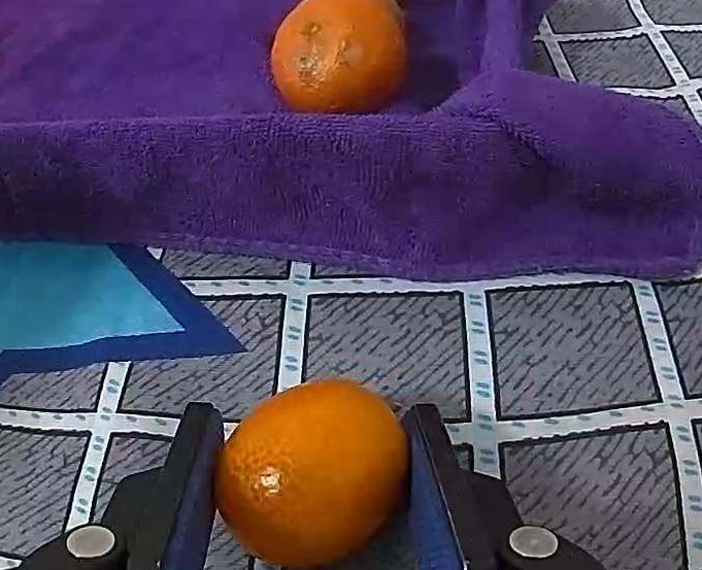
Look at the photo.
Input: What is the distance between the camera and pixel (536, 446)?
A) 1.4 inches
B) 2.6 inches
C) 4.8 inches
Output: C
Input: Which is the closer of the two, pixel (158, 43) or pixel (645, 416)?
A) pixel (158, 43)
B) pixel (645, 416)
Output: B
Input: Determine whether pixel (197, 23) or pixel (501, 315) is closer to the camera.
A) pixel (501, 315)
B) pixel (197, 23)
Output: A
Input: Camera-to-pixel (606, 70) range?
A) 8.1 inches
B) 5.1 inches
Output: A
